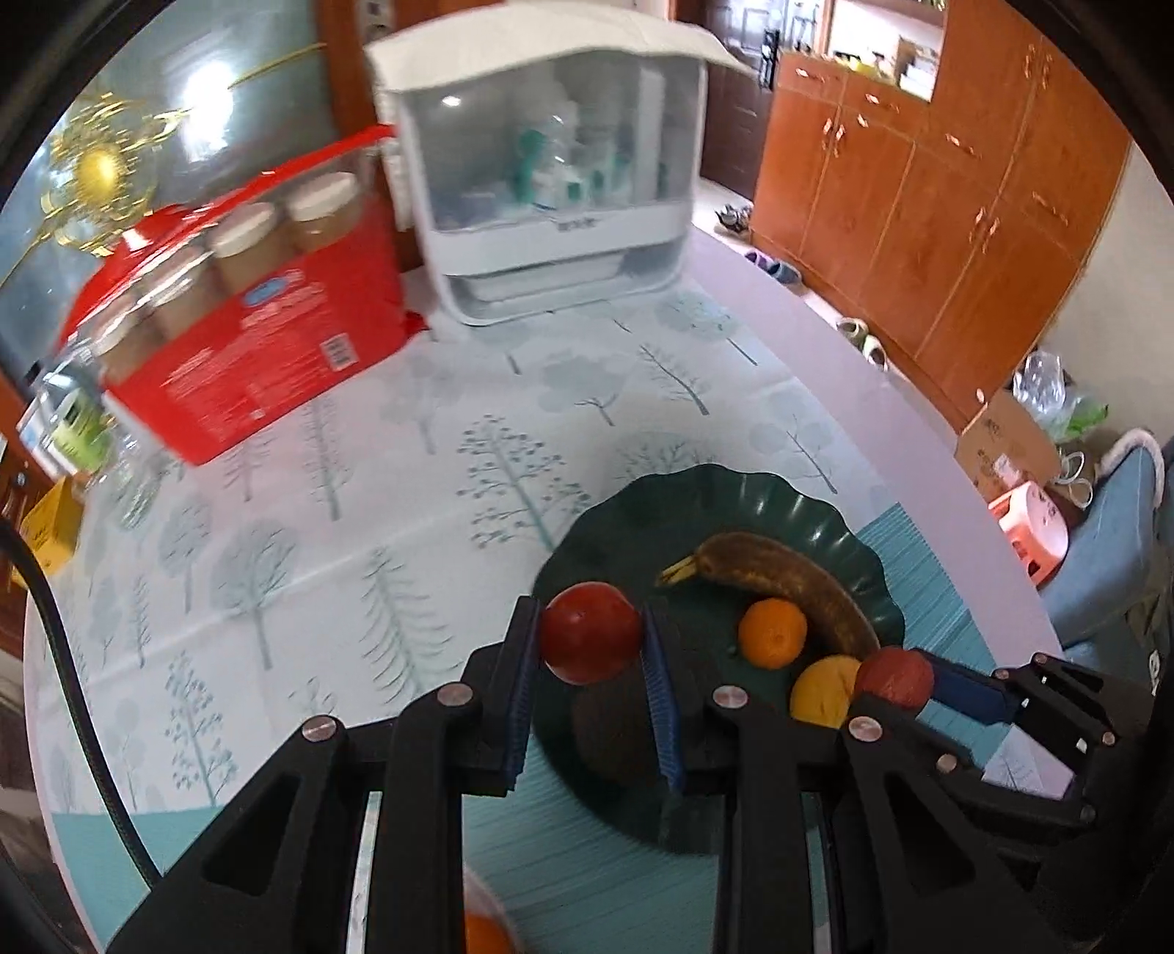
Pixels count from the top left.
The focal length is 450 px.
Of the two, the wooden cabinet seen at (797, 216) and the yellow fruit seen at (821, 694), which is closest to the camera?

The yellow fruit

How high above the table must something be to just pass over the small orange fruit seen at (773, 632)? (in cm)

4.3 centimeters

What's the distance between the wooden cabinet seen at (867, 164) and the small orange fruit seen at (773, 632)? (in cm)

181.7 centimeters

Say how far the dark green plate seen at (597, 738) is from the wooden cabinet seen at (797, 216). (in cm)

210.8 centimeters

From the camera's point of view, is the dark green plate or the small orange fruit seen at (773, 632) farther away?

The small orange fruit

